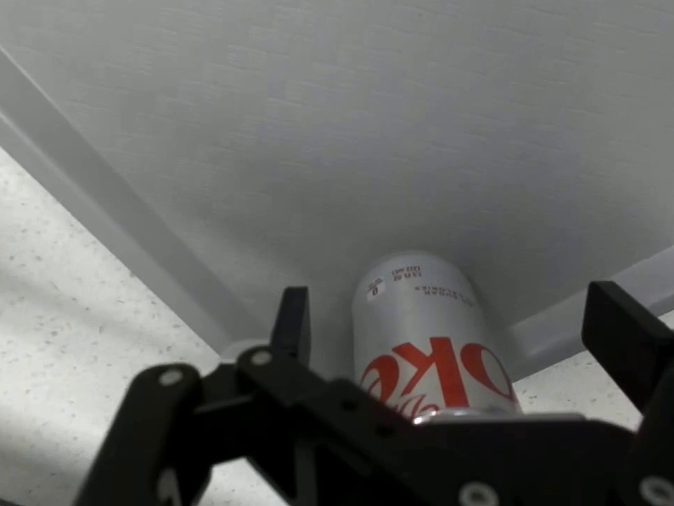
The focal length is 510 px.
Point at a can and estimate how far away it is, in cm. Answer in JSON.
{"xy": [428, 366], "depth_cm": 16.6}
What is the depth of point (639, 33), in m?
0.189
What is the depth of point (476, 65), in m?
0.193
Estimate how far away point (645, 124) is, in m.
0.205
